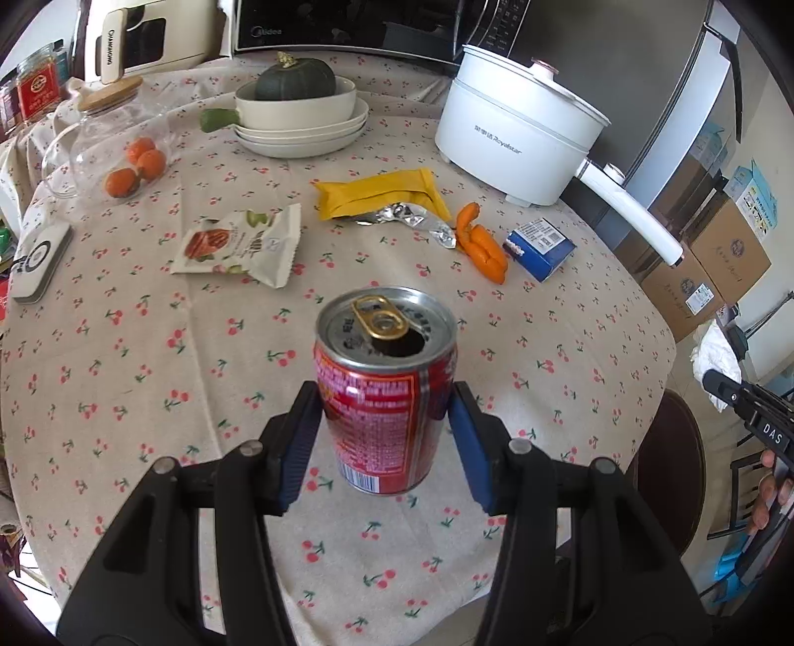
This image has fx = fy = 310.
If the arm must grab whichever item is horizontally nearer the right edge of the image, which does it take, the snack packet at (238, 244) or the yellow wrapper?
The yellow wrapper.
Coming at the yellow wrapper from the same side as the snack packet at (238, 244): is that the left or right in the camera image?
Left.
